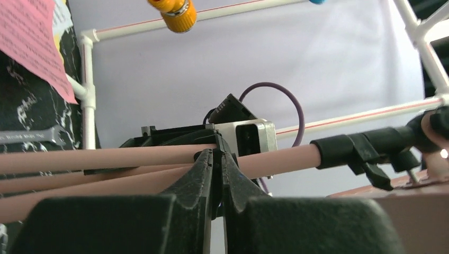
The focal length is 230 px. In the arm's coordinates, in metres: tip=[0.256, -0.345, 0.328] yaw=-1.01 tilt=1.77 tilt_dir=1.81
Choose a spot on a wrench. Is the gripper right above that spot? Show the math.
Wrench: pixel (11, 137)
Where the gripper would land: (29, 194)
Offset right in the picture ≈ -0.144 m
Offset up in the picture ≈ 0.190 m
Picture right, in the arm's axes = (cos(yaw), sin(yaw)) = (cos(-1.01), sin(-1.01)) = (0.532, -0.847)
Picture up, in the arm's axes = (-sin(yaw), cos(yaw)) = (0.847, 0.532)
Move = offset right * picture right + offset up * picture up = -0.144 * (0.532, -0.847) + 0.190 * (0.847, 0.532) = (0.084, 0.223) m
Goal = tip + move = (0.256, -0.345) + (0.084, 0.223) = (0.340, -0.122) m
Distance to move = sqrt(0.084^2 + 0.223^2) = 0.238 m
Lined up (within 0.02 m)? 0.238 >= 0.02, so no
